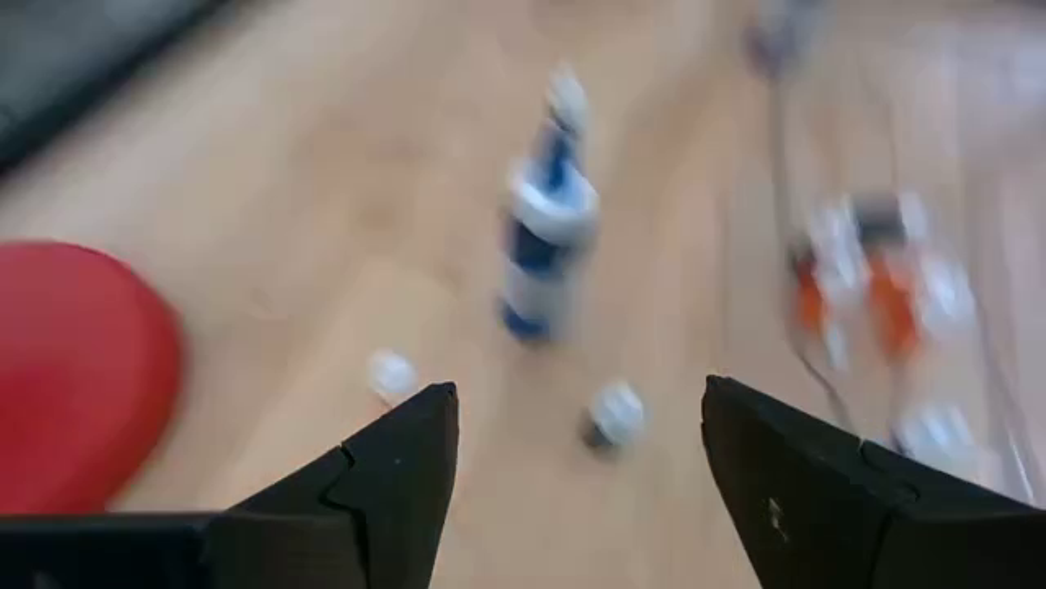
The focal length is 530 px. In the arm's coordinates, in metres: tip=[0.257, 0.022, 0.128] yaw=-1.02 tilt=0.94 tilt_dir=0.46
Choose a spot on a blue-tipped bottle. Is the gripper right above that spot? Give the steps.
Blue-tipped bottle: at (553, 193)
Where the gripper would land: (514, 520)
Offset right in the image ≈ 0.003 m
Offset up in the image ≈ 0.093 m
Image right, in the arm's axes = (cos(yaw), sin(yaw)) = (cos(-1.02), sin(-1.02)) = (0.523, -0.852)
Image up, in the arm's axes = (-sin(yaw), cos(yaw)) = (0.852, 0.523)
Move = offset right · image right + offset up · image up = 0.003 · (0.523, -0.852) + 0.093 · (0.852, 0.523) = (0.081, 0.046) m
Target = tip + move = (0.257, 0.022) + (0.081, 0.046) = (0.338, 0.068) m
Length of the move = √(0.081² + 0.046²) = 0.093 m
Lined up (within 0.02 m)? 0.093 ≥ 0.02, so no
